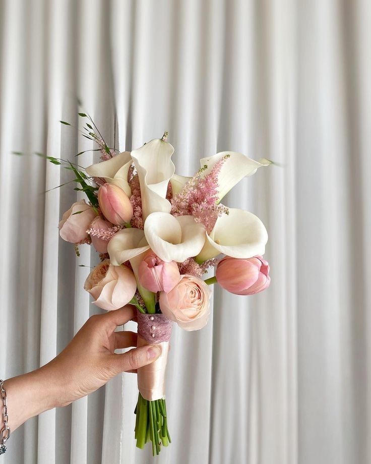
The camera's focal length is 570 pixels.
(1) Which object lies further away from the lens, the point at (197, 107) or the white calla lily at (154, 174)?
A: the white calla lily at (154, 174)
B: the point at (197, 107)
Solution: B
(2) What's the distance from my viewpoint to the peach satin ribbon wrap at (159, 366)?
A: 11.8 cm
B: 25.1 cm
C: 53.4 cm
Solution: C
(3) Give me the range from the camera to the pink astilbe sprig at (200, 197).
A: 74.5 cm
B: 33.6 cm
C: 50.0 cm
D: 110.9 cm
Solution: C
(4) At what distance from the camera does the point at (68, 135) appear?
A: 32.6 cm
B: 66.6 cm
Solution: B
(5) I want to know how far the point at (179, 349) is from the camera.
A: 111.5 cm
B: 64.5 cm
C: 37.3 cm
D: 193.0 cm
Solution: B
(6) What is the distance between the camera and the point at (250, 338)?
A: 43.7 cm
B: 63.7 cm
C: 30.0 cm
D: 20.5 cm
Solution: B
(7) From the white calla lily at (154, 174), how far is the peach satin ribbon wrap at (159, 366)?
A: 156.7 cm
B: 76.2 cm
C: 37.0 cm
D: 18.0 cm
Solution: D
